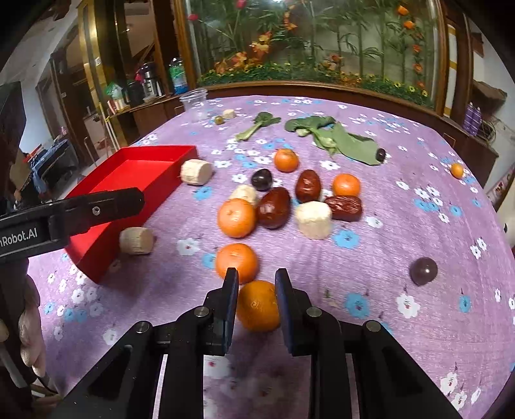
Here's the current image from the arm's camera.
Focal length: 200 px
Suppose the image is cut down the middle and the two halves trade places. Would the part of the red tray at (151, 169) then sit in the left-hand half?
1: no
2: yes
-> 1
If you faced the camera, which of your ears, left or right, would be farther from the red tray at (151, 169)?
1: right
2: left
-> 2
